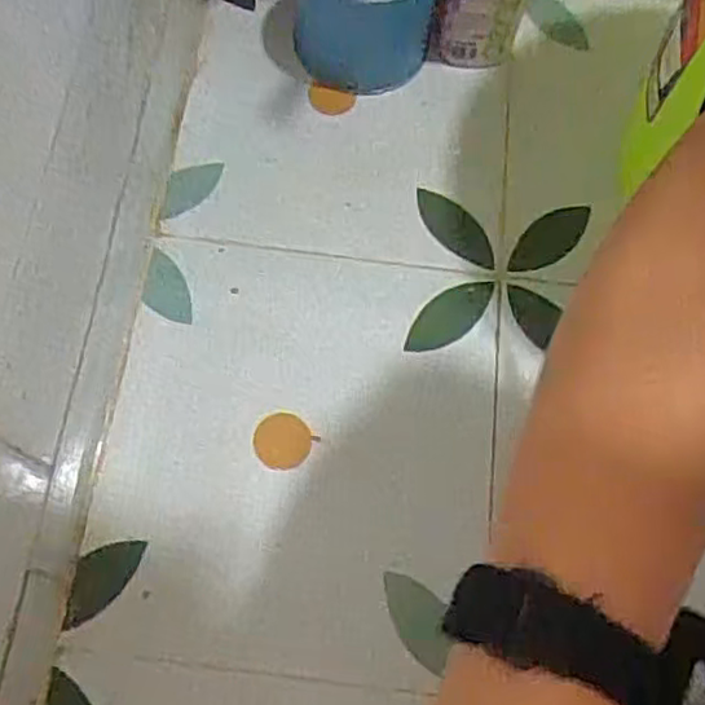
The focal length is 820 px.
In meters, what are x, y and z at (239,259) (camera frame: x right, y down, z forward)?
(-0.086, -0.071, 0.621)

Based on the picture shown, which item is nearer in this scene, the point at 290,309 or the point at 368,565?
the point at 368,565

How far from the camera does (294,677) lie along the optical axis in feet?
1.767

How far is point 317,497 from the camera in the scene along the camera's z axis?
566 millimetres

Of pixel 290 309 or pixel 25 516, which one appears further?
pixel 290 309

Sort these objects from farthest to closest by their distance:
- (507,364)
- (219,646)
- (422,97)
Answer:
(422,97), (507,364), (219,646)

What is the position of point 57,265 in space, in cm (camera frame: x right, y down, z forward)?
(-18.9, -5.5, 51.8)

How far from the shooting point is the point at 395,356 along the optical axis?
24.21 inches

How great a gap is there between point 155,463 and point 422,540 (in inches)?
7.56

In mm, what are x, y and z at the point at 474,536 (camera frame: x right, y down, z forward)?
(82, 124, 564)

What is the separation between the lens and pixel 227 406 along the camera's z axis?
1.956ft

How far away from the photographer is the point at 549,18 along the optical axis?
66.9cm

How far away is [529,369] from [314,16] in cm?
33.3

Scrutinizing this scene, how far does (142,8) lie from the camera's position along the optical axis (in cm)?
54.6

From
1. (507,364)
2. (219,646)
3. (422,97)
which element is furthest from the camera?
(422,97)

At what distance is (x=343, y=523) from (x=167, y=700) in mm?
155

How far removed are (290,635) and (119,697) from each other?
0.368ft

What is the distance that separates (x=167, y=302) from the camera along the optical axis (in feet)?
1.995

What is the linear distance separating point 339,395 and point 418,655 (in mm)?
182

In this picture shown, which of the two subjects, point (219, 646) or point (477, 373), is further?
point (477, 373)

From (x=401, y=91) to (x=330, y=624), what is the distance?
0.431 meters

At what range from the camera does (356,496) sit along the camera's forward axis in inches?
22.31

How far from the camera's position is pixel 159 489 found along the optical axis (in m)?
0.571
